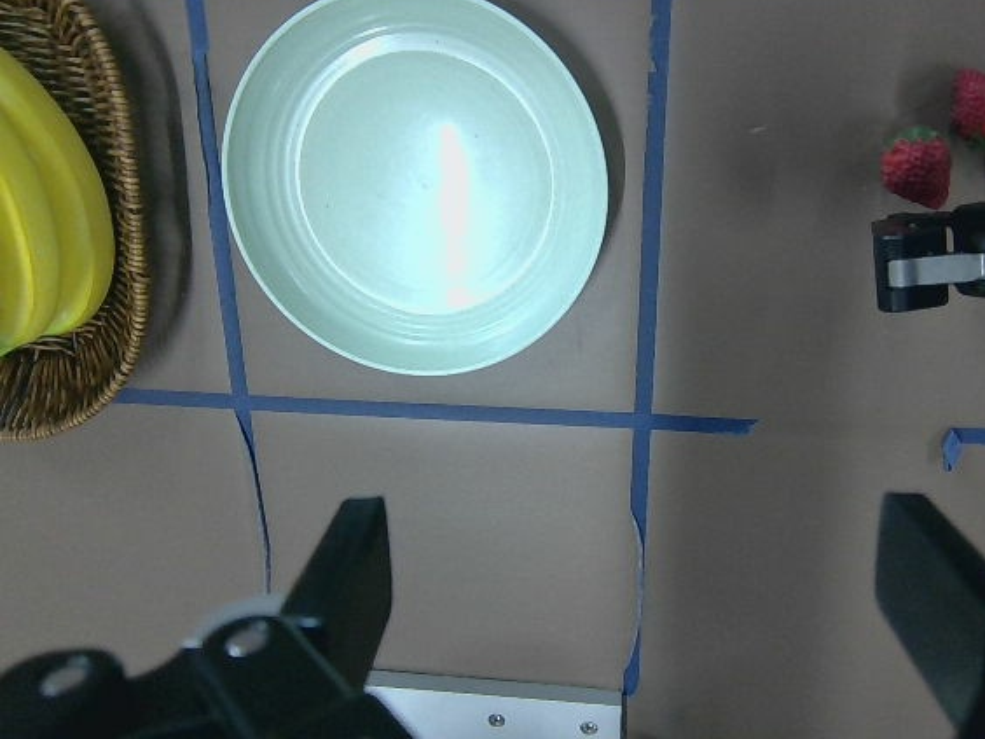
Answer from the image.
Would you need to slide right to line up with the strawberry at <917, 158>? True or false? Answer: True.
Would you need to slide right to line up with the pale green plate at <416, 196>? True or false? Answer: False.
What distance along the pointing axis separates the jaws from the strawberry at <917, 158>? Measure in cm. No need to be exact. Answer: Around 24cm.
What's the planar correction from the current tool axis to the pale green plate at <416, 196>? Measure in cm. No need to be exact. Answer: 10cm left and 4cm up.
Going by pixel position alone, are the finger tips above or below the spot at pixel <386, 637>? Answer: Above.
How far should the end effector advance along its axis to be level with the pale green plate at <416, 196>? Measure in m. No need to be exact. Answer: Around 0.29m.
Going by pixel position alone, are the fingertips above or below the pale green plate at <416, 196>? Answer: Below.
